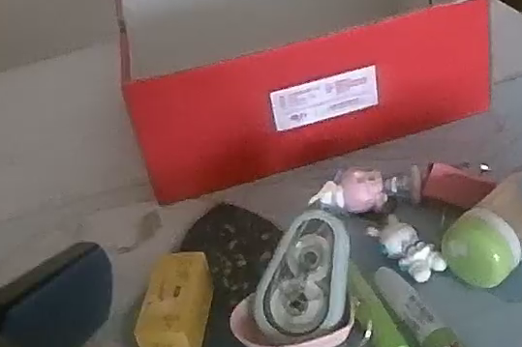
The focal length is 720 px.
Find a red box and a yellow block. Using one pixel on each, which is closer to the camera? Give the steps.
Red box: at (269, 62), depth ~ 50.6 cm
Yellow block: at (172, 319), depth ~ 39.1 cm
Depths: 39.1 < 50.6
Closer: yellow block
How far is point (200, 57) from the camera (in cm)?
71.5
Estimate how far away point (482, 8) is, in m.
0.547
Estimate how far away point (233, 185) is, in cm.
55.1
